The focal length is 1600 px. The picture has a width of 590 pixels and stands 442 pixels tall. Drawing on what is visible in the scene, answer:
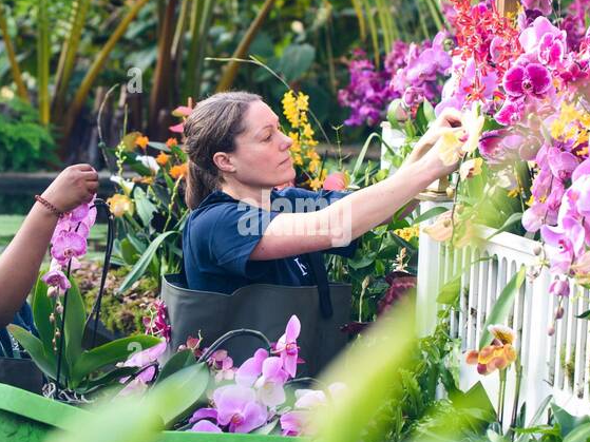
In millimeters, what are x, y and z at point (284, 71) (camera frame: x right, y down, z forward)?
(-74, -1045, 11200)

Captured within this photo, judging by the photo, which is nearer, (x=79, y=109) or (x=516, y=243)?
(x=516, y=243)

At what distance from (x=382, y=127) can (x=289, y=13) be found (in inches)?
266

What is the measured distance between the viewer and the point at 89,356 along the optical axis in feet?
13.1

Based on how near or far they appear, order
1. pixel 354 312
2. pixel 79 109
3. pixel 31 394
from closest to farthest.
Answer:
pixel 31 394 → pixel 354 312 → pixel 79 109

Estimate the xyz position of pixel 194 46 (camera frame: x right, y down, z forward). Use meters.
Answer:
(-0.67, -1.17, 10.77)

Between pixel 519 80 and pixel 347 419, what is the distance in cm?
146

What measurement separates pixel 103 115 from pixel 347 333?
288 inches

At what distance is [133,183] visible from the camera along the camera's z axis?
620cm

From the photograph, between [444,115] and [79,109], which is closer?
[444,115]

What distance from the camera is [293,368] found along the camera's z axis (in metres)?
3.91

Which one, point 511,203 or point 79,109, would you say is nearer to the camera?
point 511,203

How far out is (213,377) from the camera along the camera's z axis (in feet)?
13.1

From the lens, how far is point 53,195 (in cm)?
366

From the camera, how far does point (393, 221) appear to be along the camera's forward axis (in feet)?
16.5

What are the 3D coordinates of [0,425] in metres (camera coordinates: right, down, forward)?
(-0.66, 0.46, 3.60)

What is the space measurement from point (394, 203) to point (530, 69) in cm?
49

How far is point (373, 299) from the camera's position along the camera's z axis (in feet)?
17.0

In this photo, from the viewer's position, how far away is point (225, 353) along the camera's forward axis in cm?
404

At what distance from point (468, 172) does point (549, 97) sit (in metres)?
0.48

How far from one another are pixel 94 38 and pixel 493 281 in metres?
8.77

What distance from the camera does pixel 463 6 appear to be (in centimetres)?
421

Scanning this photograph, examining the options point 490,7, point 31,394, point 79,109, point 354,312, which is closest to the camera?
point 31,394
